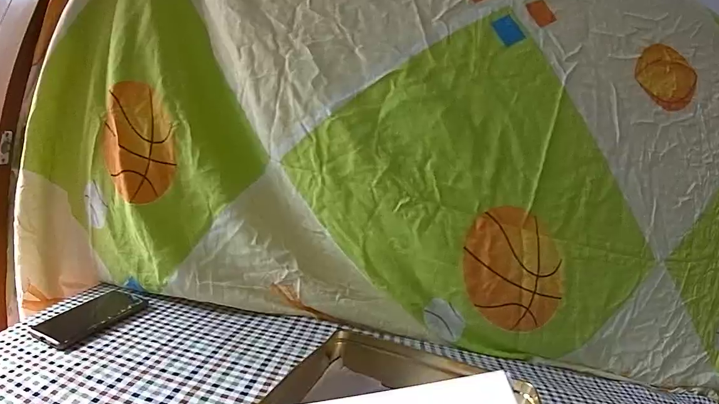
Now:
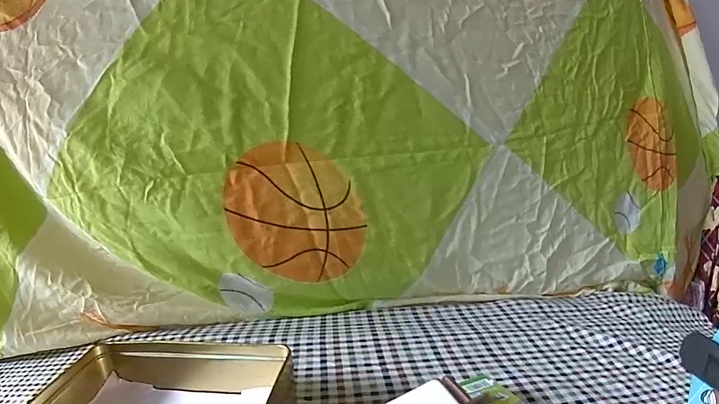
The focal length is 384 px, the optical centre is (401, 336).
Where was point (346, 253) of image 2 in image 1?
[540, 315]
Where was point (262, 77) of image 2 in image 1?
[523, 150]
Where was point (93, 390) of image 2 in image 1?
[320, 370]
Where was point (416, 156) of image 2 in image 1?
[609, 255]
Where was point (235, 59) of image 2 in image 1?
[506, 124]
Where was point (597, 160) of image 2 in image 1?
[716, 288]
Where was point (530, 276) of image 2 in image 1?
[648, 368]
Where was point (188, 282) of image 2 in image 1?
[400, 294]
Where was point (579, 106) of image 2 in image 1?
[717, 243]
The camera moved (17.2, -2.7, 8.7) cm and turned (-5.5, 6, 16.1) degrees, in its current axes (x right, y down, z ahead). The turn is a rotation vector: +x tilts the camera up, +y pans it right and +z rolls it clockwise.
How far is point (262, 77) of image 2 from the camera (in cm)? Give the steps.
In image 1: (523, 150)
Lens distortion: too large to triangulate
Estimated depth ~ 30.3 cm
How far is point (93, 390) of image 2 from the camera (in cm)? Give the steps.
In image 1: (320, 370)
Lens distortion: too large to triangulate
Estimated depth ~ 25.4 cm
